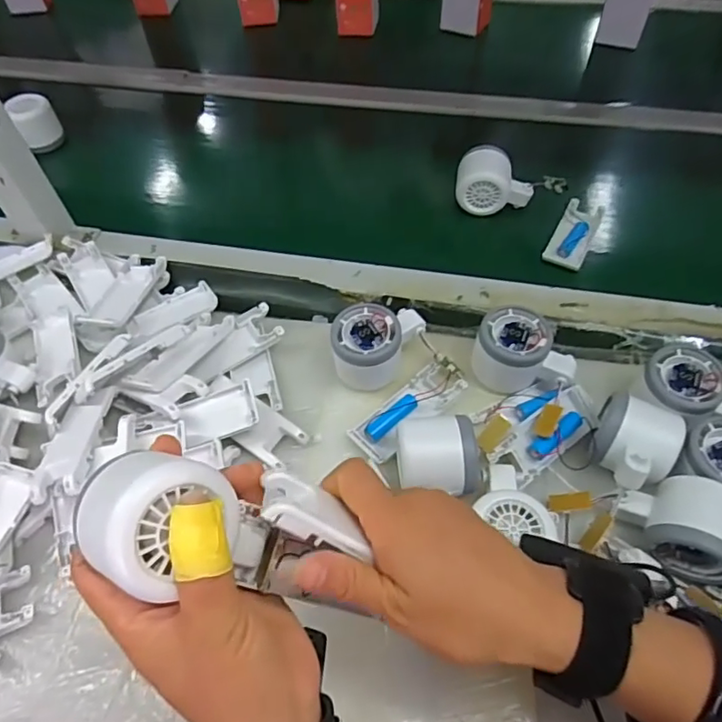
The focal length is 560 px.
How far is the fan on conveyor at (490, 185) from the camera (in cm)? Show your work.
Edges: (455, 189), (534, 189)
Real span ≈ 8.8 cm
Span in the image = 534 - 455 = 79 px
Depth = focal length · real span / span in the image = 560 · 8.8 / 79 = 62.4 cm
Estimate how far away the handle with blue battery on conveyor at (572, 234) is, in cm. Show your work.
Edges: (578, 198), (548, 262)
Real span ≈ 7.5 cm
Span in the image = √((578 - 548)² + (262 - 198)²) = 71 px
Depth = focal length · real span / span in the image = 560 · 7.5 / 71 = 59.2 cm
